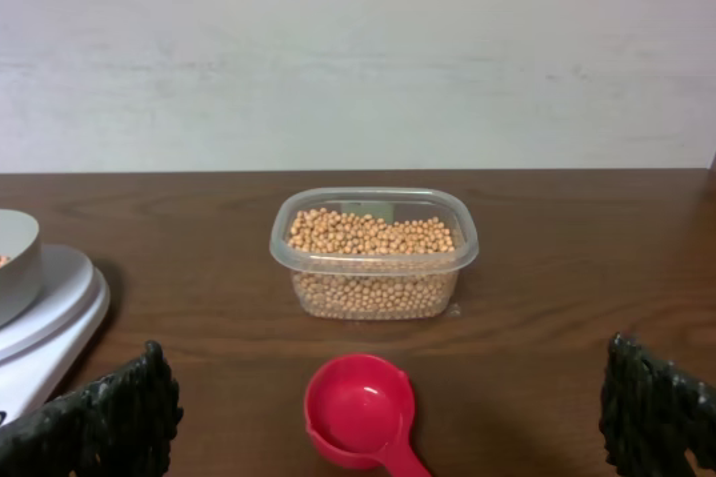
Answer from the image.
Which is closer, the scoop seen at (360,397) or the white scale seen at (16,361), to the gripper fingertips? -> The scoop.
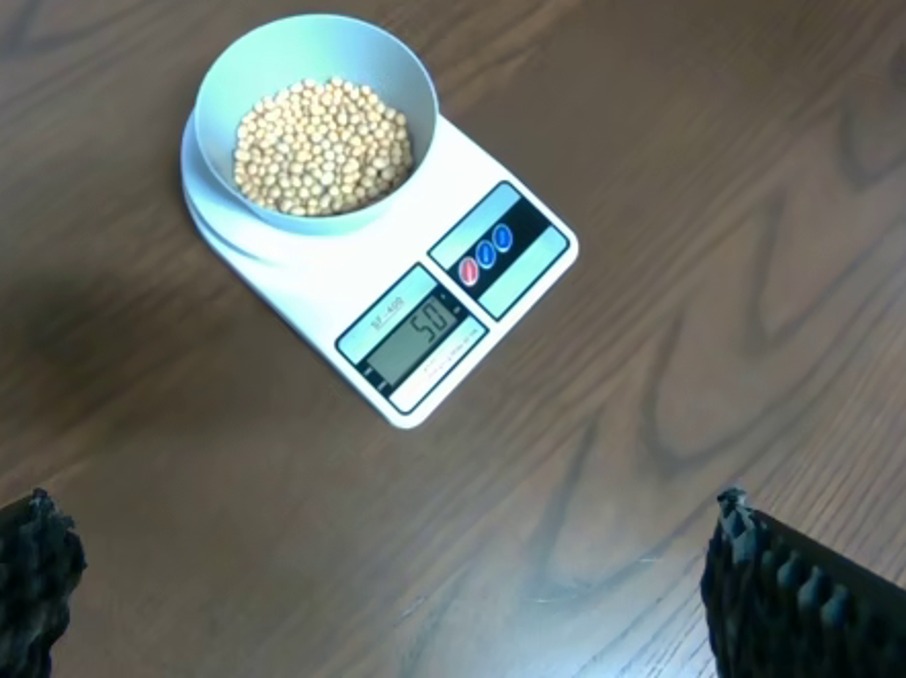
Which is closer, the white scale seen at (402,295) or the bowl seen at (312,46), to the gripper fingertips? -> The white scale.
